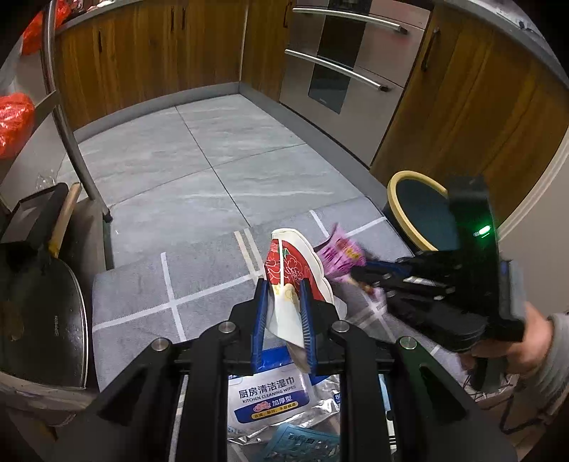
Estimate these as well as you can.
1. Please verify whether the lens is less than 18 inches from the point at (315, 223). Answer yes or no.
yes
2. When you look at this photo, can you tell me which of the two, the point at (129, 186) or the point at (236, 236), is positioned farther away from the camera that took it?
point at (129, 186)
3. Next: the point at (456, 191) or the point at (244, 285), which is closer to the camera?
point at (456, 191)
4. Find the depth of the point at (387, 129). In inches, please.
22.4
5. Estimate depth: the point at (203, 291). In inches, please.
10.3
6. distance the point at (456, 191) and the point at (387, 129)
In inches, please.
24.1
